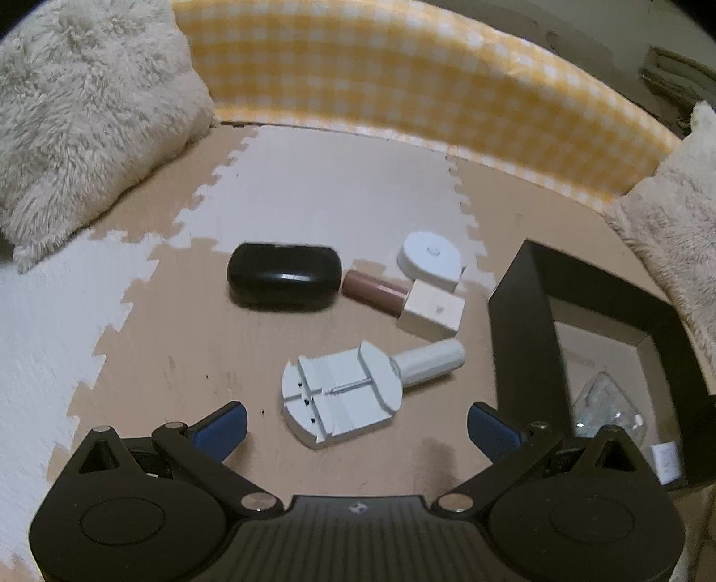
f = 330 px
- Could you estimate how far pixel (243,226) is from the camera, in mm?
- 270 mm, roughly.
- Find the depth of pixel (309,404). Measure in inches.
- Close to 6.5 in.
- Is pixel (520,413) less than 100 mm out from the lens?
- no
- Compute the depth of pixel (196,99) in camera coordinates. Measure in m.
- Estimated at 0.313 m.
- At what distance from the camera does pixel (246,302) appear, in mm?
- That's 222 mm.
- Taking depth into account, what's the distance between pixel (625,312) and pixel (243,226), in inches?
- Looks like 14.0 in.
